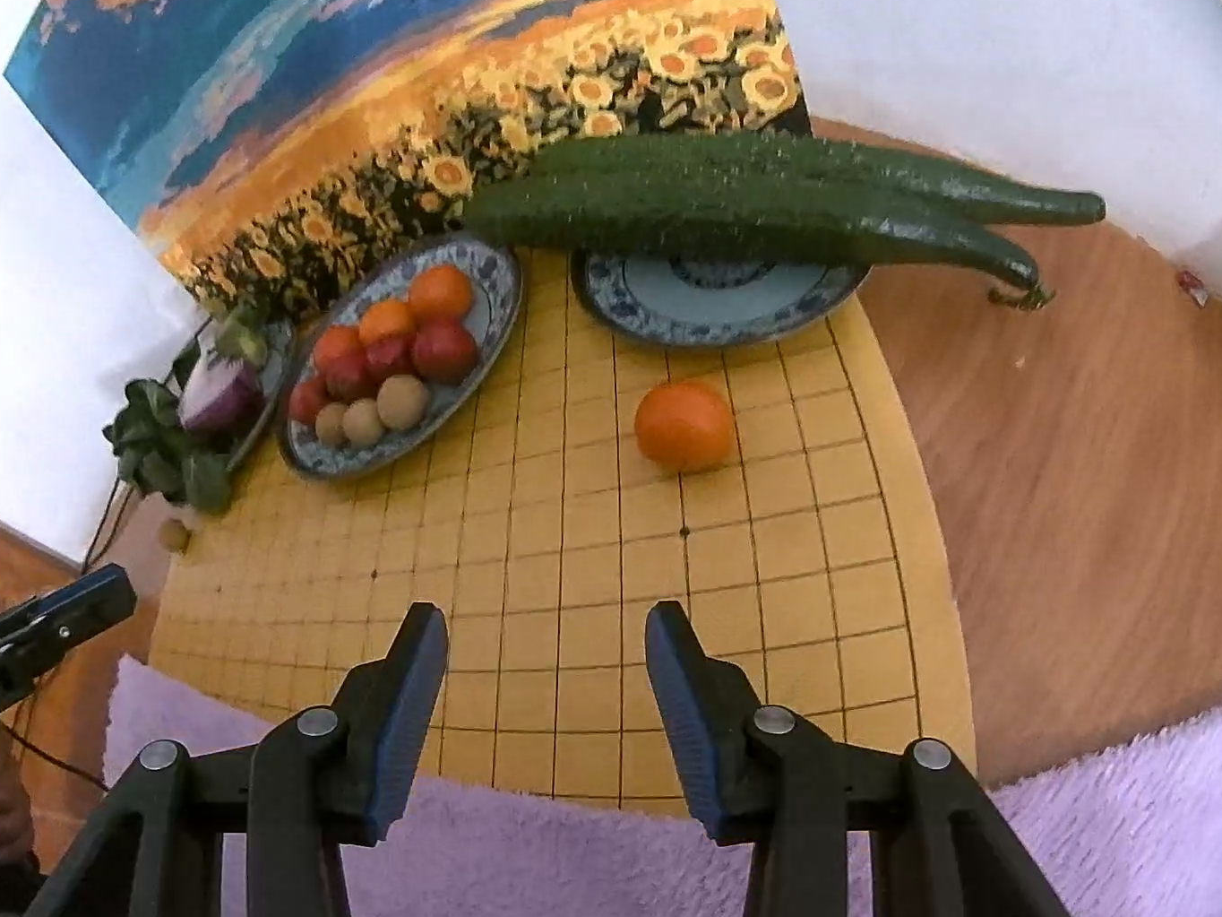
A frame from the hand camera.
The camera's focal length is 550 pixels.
In this photo, the way the sunflower painting must go, left or right, to reach the orange at [682, 419] is right.
the purple cloth at [503, 913] is the destination; in depth from the camera, the sunflower painting goes closer
the depth move for the purple cloth at [503, 913] to reach the grid board at [533, 521], relative to the camera, is farther
toward the blue plate at [658, 302], the camera-relative depth direction for the purple cloth at [503, 913]: farther
